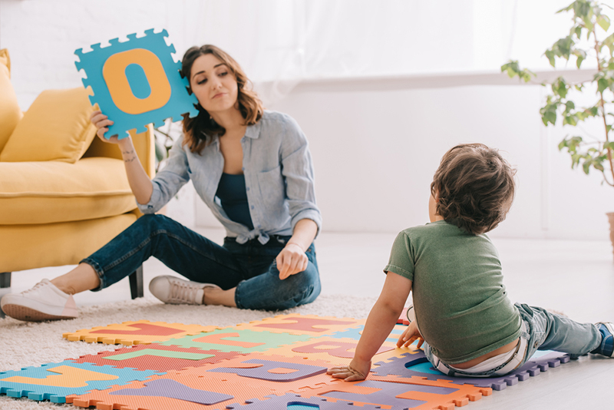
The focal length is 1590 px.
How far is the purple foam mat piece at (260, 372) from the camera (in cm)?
471.2
